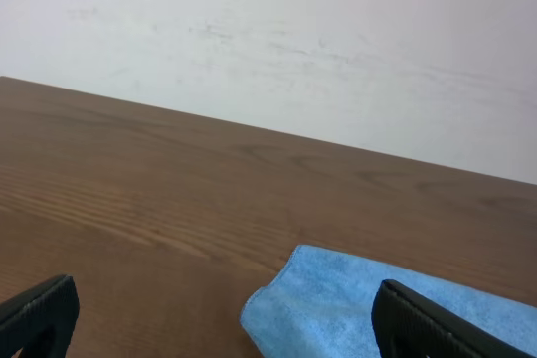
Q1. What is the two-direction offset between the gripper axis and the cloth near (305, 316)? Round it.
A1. 7 cm to the right, 15 cm down

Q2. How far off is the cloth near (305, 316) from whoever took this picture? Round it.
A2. 27 cm

